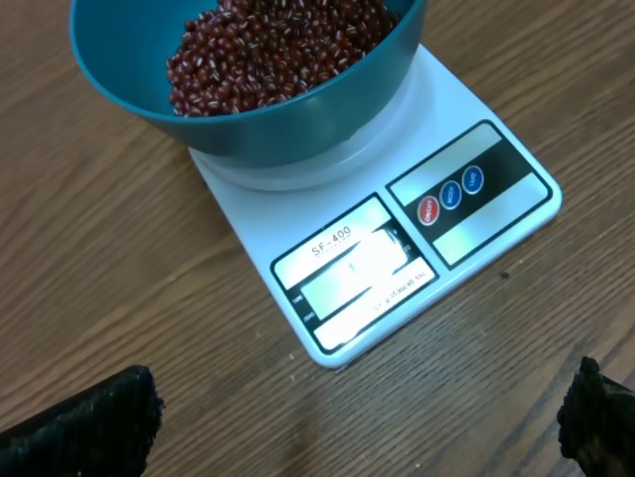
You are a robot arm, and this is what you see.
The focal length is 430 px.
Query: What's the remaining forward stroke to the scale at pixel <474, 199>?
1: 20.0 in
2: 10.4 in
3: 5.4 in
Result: 3: 5.4 in
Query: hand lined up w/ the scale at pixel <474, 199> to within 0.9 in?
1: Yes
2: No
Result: 2: No
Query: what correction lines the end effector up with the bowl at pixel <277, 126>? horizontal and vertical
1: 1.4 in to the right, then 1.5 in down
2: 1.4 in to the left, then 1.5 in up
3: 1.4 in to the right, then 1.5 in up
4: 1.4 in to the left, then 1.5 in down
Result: 2: 1.4 in to the left, then 1.5 in up
